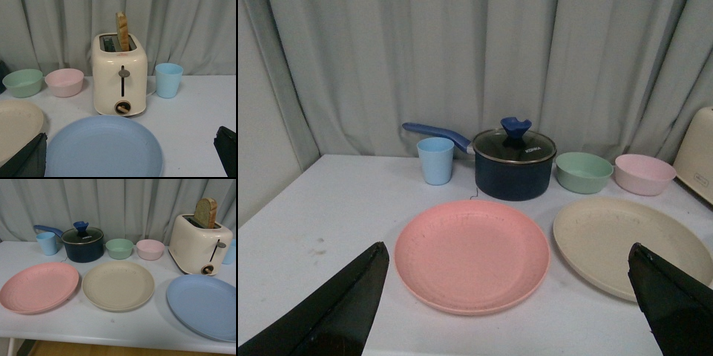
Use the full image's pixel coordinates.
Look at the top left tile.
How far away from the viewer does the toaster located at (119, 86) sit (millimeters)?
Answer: 473 millimeters
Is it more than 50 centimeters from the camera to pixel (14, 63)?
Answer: Yep
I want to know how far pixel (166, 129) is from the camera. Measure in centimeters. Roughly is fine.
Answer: 50 centimeters
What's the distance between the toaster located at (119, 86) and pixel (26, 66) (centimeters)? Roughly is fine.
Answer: 38 centimeters
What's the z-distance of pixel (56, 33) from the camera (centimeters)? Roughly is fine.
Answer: 61 centimeters
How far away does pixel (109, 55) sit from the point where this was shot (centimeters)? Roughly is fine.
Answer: 46 centimeters
